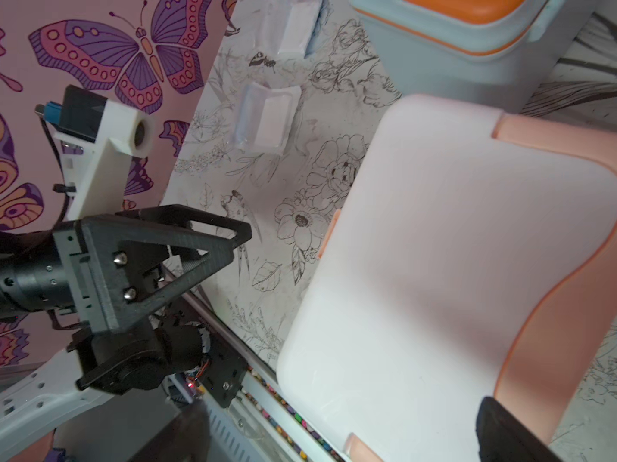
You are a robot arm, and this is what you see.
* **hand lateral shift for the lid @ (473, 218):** Right by 7.1 cm
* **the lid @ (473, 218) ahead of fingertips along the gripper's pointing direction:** 8.7 cm
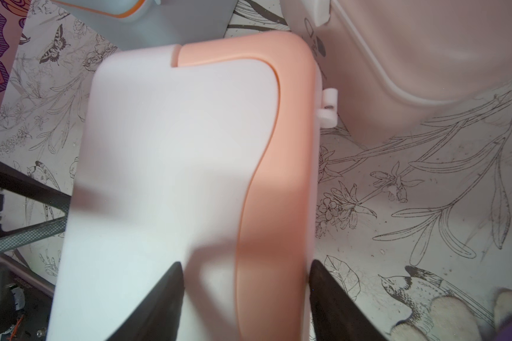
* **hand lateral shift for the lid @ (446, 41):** Right by 8.1 cm
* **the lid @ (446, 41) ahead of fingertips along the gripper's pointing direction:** 3.1 cm
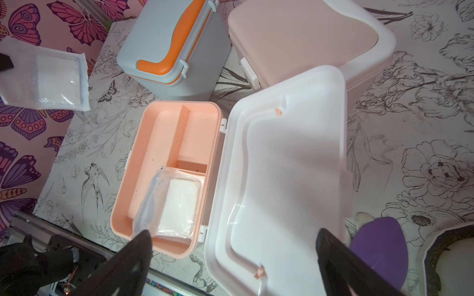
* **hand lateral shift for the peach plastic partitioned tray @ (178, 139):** Left by 9.7 cm
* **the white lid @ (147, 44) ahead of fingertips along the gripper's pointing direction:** 30.7 cm
